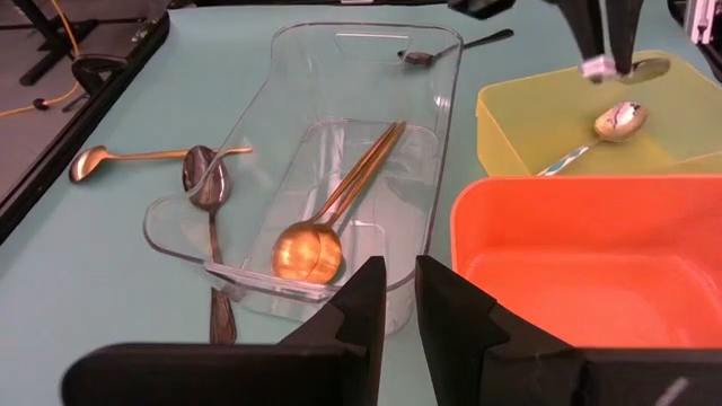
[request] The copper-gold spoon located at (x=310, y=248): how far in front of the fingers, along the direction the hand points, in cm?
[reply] approx. 15.6 cm
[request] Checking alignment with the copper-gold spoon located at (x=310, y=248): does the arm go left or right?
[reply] left
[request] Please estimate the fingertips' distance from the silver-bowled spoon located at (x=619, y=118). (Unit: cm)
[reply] approx. 34.1 cm
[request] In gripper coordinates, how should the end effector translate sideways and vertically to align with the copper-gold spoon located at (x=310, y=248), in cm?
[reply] 5.2 cm left, 7.1 cm down
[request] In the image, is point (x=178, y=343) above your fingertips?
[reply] no
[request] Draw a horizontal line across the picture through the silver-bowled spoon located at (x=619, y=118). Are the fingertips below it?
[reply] yes
